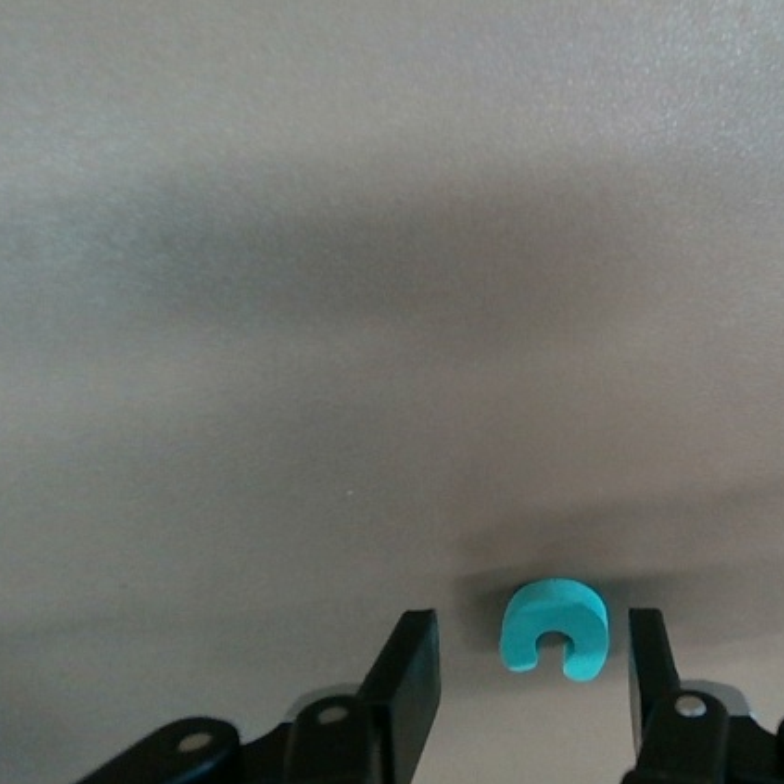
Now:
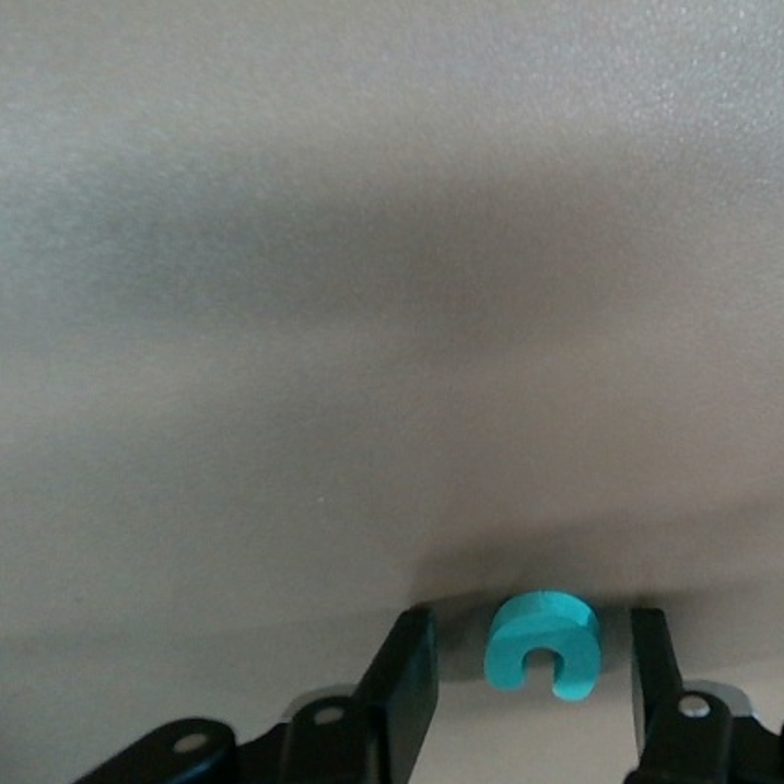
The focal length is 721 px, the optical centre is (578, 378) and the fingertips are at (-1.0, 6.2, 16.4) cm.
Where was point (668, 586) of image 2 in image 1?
[672, 571]
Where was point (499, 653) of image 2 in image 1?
[513, 636]
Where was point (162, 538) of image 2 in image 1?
[202, 528]
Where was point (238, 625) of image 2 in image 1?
[269, 608]
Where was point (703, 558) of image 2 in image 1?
[705, 545]
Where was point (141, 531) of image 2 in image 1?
[184, 521]
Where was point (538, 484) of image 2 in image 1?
[551, 477]
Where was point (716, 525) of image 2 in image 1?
[716, 514]
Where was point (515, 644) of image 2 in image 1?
[528, 628]
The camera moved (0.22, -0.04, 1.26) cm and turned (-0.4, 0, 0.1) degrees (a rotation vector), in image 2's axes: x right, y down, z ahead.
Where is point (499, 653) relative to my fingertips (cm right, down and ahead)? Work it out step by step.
Same point in image 1: (513, 636)
Lens distortion: small
Corrected for the turn = (513, 636) rotated by (0.4, 0, -0.1) degrees = (514, 630)
Shift in y = 630 − 653 = -23 px
Pixels from centre = 630 − 378 = 252 px
Depth = (focal length × move down − pixels from centre × move ahead) ÷ shift = (721 × (-0.04) − 252 × 1.26) ÷ (-23) = (-28.84 − 317.52) ÷ (-23) = -346.36 ÷ (-23) = 15.1 cm
Right of the camera = (x − centre x) × depth ÷ focal length = (499 − 578) × 15.1 ÷ 721 = -1.7 cm
Down from the camera = (y − centre y) × depth ÷ focal length = (653 − 378) × 15.1 ÷ 721 = 5.8 cm
From the fingertips = (right, down, depth) − fingertips = (-1.7, 5.8, 15.1) − (-1.0, 6.2, 16.4) = (-0.7, -0.4, -1.3) cm
Between the fingers? yes
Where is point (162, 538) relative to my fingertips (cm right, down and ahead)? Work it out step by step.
Same point in image 1: (202, 528)
Lens distortion: small
Corrected for the turn = (202, 528) rotated by (0.4, 0, -0.1) degrees = (203, 523)
Shift in x = 203 − 162 = 41 px
Pixels from centre = 203 − 578 = -375 px
Depth = (focal length × move right − pixels from centre × move ahead) ÷ shift = (721 × 0.22 − (-375) × 1.26) ÷ 41 = (158.62 − (-472.5)) ÷ 41 = 631.12 ÷ 41 = 15.4 cm
Right of the camera = (x − centre x) × depth ÷ focal length = (162 − 578) × 15.4 ÷ 721 = -8.9 cm
Down from the camera = (y − centre y) × depth ÷ focal length = (538 − 378) × 15.4 ÷ 721 = 3.4 cm
From the fingertips = (right, down, depth) − fingertips = (-8.9, 3.4, 15.4) − (-1.0, 6.2, 16.4) = (-7.9, -2.8, -1.0) cm
Between the fingers? no
